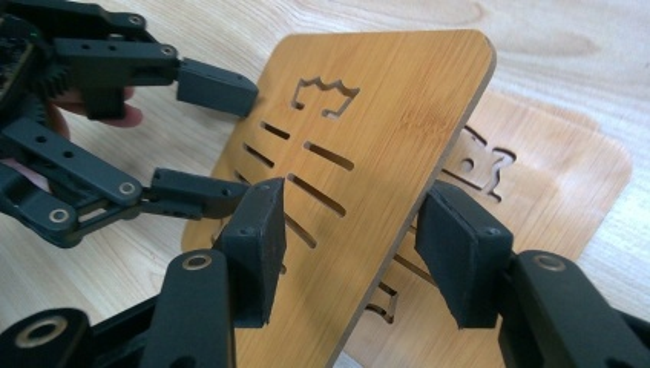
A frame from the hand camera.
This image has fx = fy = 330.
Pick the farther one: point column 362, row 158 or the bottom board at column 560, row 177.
The bottom board at column 560, row 177.
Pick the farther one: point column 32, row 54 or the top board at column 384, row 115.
Point column 32, row 54.
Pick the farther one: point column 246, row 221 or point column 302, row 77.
Point column 302, row 77.
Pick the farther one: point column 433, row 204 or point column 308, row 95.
Point column 308, row 95.
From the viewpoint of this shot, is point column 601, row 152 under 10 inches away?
Yes.
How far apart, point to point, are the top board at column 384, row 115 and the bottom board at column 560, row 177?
Approximately 3.5 inches.
